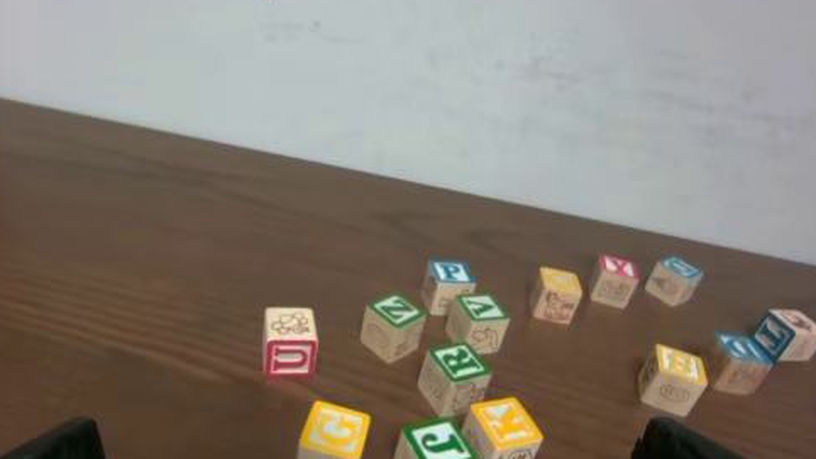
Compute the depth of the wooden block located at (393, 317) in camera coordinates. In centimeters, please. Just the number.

35.2

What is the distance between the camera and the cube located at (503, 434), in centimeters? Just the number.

28.4

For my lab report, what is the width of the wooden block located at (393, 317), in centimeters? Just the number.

4.3

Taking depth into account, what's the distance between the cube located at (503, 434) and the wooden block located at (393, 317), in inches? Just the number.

4.0

